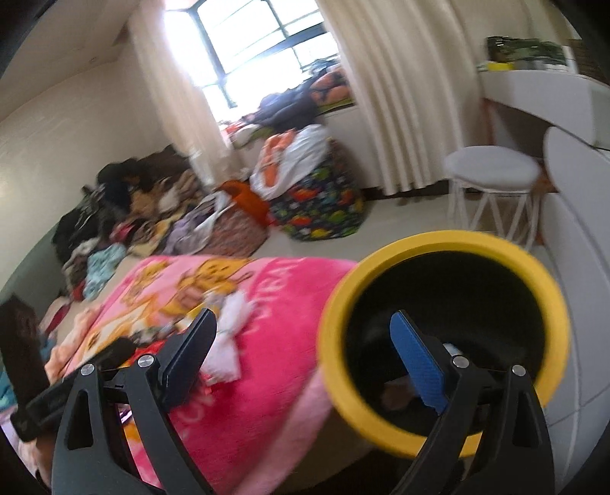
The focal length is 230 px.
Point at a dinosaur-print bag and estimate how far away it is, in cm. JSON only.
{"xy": [325, 205], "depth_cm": 117.4}
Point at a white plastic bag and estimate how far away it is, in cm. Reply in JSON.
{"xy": [310, 146], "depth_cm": 104.8}
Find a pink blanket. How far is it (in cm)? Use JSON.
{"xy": [246, 433], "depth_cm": 18.1}
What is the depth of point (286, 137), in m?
1.116
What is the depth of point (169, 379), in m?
0.064
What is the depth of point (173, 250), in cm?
144.2
